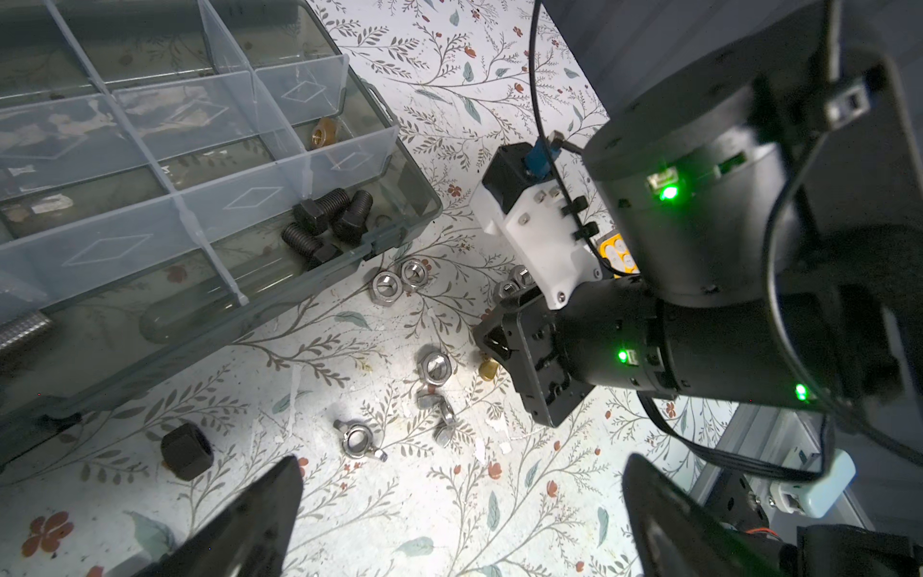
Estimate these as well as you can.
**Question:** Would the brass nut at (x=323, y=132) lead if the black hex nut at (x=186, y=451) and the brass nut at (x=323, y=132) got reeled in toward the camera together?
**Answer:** No

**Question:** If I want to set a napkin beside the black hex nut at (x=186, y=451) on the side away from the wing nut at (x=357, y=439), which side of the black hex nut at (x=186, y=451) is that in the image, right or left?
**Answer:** Left

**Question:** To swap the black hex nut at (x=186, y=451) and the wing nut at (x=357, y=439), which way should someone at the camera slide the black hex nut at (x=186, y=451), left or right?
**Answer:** Right

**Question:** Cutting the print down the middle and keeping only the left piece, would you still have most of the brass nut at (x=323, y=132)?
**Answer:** Yes

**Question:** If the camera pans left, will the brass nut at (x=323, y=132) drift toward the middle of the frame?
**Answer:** Yes

